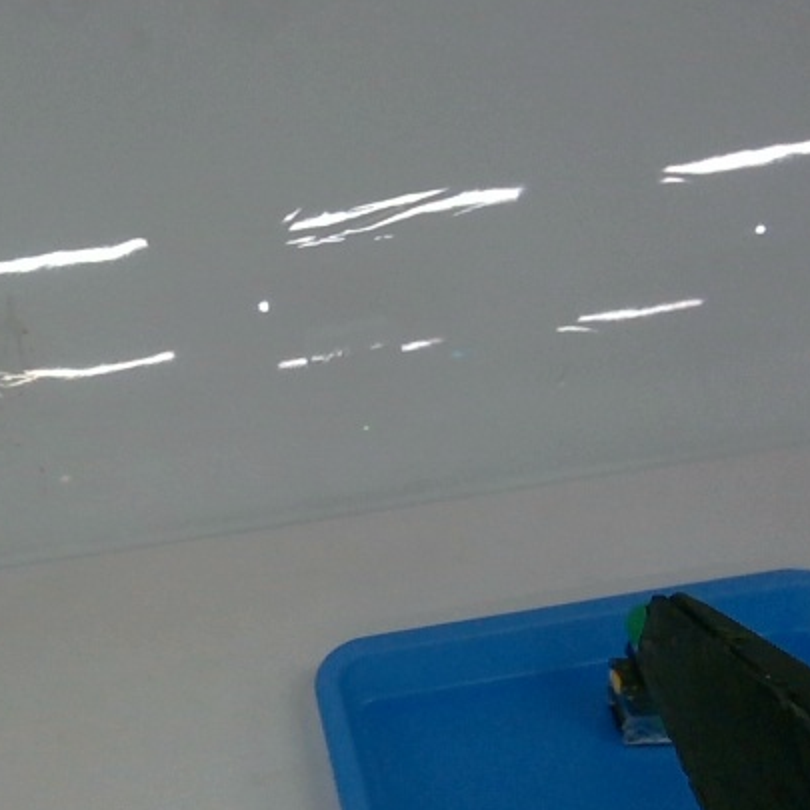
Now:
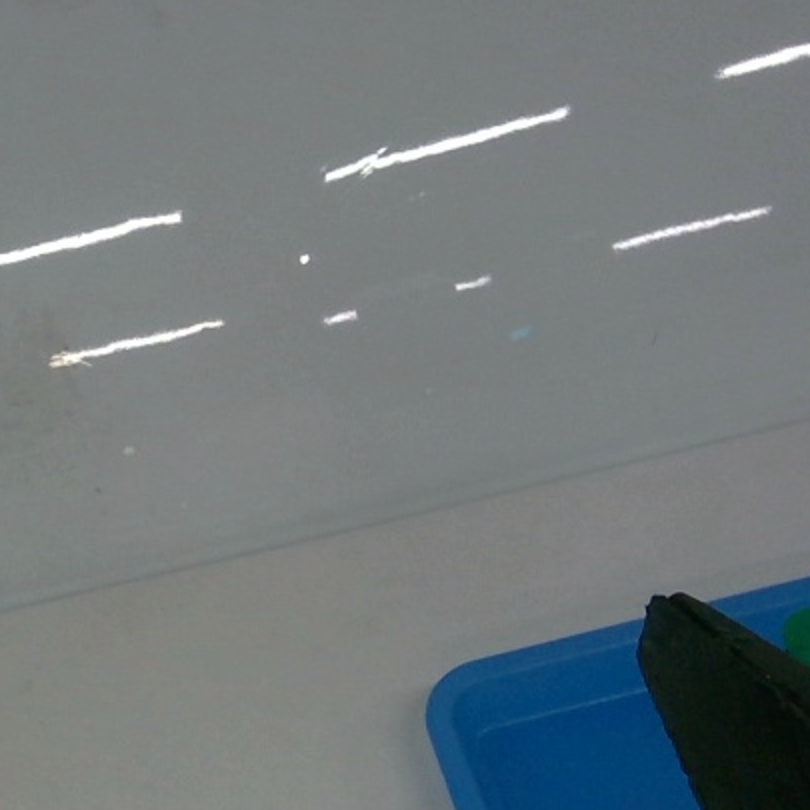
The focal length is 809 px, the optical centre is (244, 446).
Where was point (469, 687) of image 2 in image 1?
[355, 657]
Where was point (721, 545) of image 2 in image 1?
[596, 557]
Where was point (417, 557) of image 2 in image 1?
[325, 549]
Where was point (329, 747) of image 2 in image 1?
[223, 707]
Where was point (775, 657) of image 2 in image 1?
on the gripper
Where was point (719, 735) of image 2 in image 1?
on the gripper
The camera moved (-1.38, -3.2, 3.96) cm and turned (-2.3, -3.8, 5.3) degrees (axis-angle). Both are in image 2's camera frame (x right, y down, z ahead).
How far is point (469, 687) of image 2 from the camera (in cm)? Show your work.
Match in image 1: (355, 657)
Lens distortion: small
Without the rotation = (355, 657) rotated by (2.3, 3.8, -5.3) degrees = (427, 611)
Parallax in y = 611 - 687 = -76 px
Pixels from centre = 611 - 446 = 165 px
Depth = (focal length * move down - pixels from centre * move ahead) / parallax = (809 * (-3.2) - 165 * 3.96) / (-76) = (-2588.8 - 653.4) / (-76) = -3242.2 / (-76) = 42.7 cm
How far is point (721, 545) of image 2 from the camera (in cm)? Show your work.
Match in image 1: (596, 557)
Lens distortion: small
Without the rotation = (596, 557) rotated by (2.3, 3.8, -5.3) degrees = (668, 491)
Parallax in y = 491 - 545 = -54 px
Pixels from centre = 491 - 446 = 45 px
Depth = (focal length * move down - pixels from centre * move ahead) / parallax = (809 * (-3.2) - 45 * 3.96) / (-54) = (-2588.8 - 178.2) / (-54) = -2767 / (-54) = 51.2 cm
